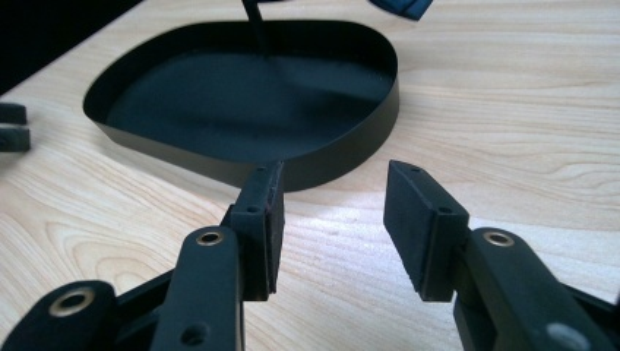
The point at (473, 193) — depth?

around 16.4cm

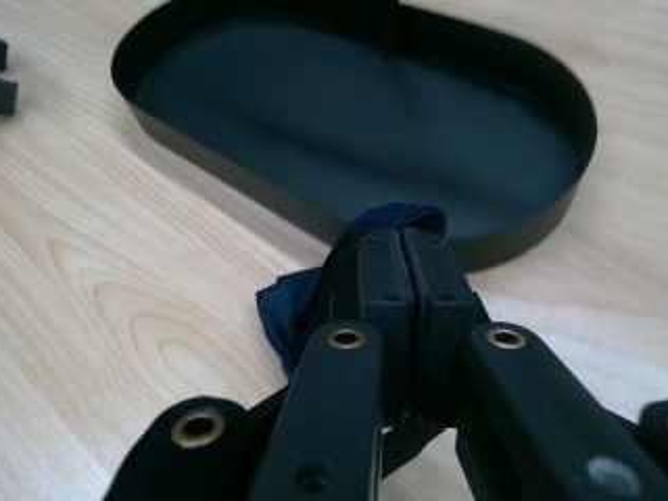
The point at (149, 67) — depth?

around 32.6cm

